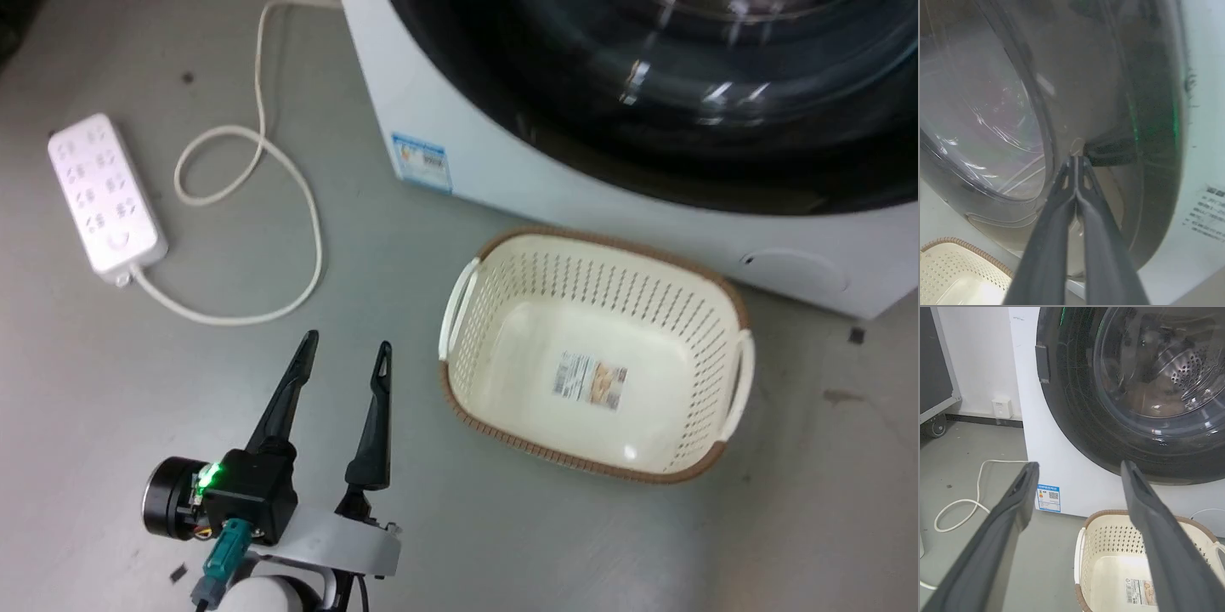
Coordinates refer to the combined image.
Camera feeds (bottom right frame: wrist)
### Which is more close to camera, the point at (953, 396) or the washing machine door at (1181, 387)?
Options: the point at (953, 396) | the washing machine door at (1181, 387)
the washing machine door at (1181, 387)

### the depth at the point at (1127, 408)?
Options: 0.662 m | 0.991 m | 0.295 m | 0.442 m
0.442 m

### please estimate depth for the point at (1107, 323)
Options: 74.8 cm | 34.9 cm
34.9 cm

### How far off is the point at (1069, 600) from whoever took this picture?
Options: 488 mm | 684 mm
488 mm

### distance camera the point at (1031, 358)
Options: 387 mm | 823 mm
387 mm

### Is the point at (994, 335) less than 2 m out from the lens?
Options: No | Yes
Yes

